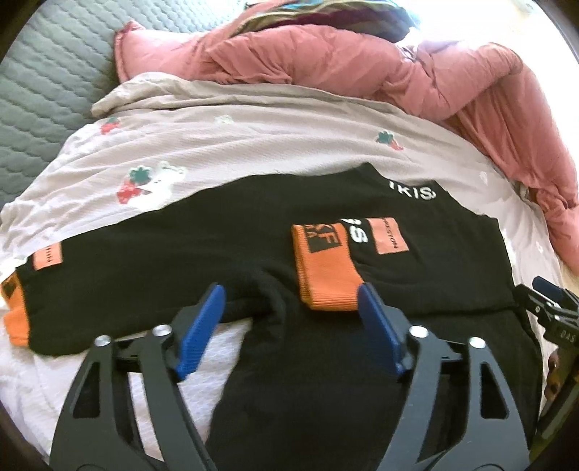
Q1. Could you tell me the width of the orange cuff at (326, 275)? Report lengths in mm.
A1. about 52 mm

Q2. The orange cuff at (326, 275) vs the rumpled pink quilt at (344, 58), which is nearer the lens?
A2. the orange cuff

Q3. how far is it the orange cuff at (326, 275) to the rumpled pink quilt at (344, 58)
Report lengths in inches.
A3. about 18 in

